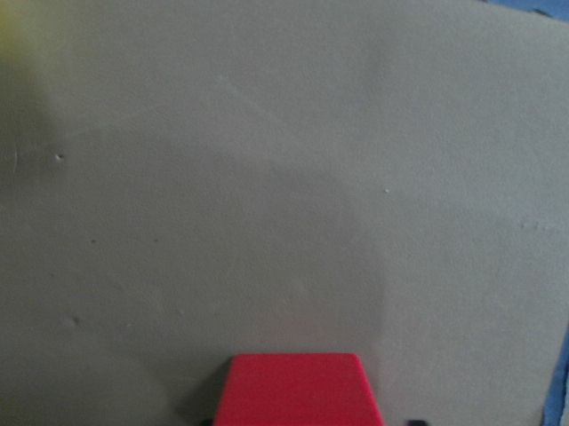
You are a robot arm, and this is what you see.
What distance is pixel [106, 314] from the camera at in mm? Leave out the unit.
162
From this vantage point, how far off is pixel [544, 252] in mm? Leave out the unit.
158
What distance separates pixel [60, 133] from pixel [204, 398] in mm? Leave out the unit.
117
